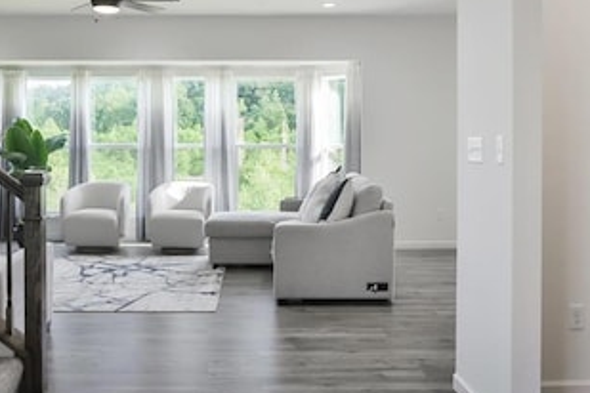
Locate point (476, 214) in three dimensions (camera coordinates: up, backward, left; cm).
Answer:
(-7, -306, -82)

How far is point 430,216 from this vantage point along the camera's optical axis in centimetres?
772

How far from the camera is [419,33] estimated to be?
7510 mm

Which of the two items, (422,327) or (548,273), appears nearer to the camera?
(548,273)

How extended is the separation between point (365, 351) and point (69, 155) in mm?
5164

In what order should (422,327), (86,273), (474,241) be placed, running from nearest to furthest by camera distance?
(474,241) → (422,327) → (86,273)

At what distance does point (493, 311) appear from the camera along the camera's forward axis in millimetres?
2880

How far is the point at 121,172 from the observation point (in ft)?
25.9

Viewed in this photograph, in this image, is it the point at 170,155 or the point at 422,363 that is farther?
the point at 170,155

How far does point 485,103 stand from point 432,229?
16.3ft

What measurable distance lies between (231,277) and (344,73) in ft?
10.1

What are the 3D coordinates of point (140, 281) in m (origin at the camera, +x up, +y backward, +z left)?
(-0.75, -5.66, 1.39)

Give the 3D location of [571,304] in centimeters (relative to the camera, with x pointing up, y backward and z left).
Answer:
(-50, -332, -131)

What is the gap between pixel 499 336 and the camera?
282cm

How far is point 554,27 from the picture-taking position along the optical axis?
3153 millimetres

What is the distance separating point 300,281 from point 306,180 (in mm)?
2983

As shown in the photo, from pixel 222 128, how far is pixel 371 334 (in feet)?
13.6

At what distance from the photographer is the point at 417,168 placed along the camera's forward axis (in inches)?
302

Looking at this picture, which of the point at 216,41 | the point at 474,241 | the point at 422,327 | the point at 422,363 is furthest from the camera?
the point at 216,41

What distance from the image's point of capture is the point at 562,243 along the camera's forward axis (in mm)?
3278

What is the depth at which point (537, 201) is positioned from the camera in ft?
8.64

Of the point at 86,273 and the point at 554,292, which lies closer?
the point at 554,292

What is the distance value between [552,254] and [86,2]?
499cm
